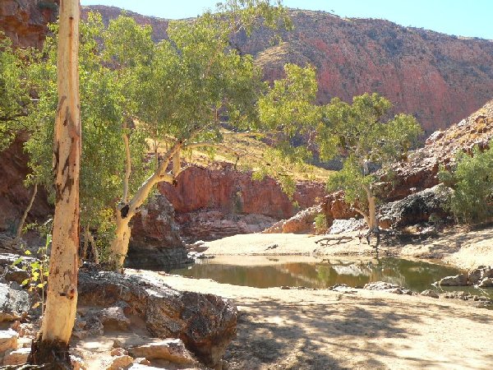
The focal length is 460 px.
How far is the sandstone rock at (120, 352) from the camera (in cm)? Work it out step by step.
Edge pixels: (110, 354), (127, 353)
Actual size ≈ 21.1 cm
Size in the image = √((127 − 110)² + (354 − 353)²) = 17 px
Depth = focal length × actual size ÷ size in the image = 460 × 21.1 ÷ 17 = 570.9 cm
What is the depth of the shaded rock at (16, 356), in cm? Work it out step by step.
Edge pixels: (3, 357), (29, 355)
Actual size ≈ 26.9 cm
Size in the image = √((29 − 3)² + (357 − 355)²) = 26 px
Depth = focal length × actual size ÷ size in the image = 460 × 26.9 ÷ 26 = 475.9 cm
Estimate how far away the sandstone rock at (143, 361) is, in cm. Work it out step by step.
Edge pixels: (134, 359), (150, 362)
Actual size ≈ 18.6 cm
Size in the image = √((150 − 134)² + (362 − 359)²) = 16 px
Depth = focal length × actual size ÷ size in the image = 460 × 18.6 ÷ 16 = 534.8 cm
